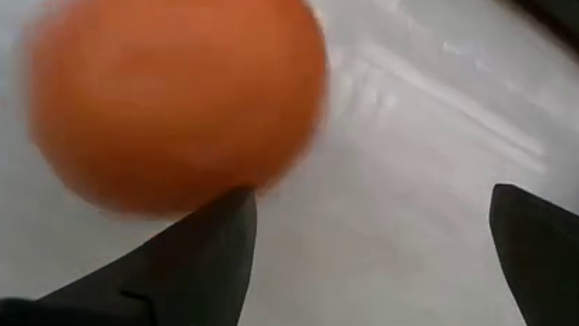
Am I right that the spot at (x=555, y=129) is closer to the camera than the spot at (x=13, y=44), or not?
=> no
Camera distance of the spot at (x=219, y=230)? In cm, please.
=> 8.3
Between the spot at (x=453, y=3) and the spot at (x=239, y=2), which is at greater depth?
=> spot at (x=453, y=3)
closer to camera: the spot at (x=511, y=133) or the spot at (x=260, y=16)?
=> spot at (x=260, y=16)
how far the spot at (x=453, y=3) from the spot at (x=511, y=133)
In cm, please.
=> 6.7
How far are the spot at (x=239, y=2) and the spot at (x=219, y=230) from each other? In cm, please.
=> 6.1
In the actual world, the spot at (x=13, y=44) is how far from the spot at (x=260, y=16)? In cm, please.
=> 8.8
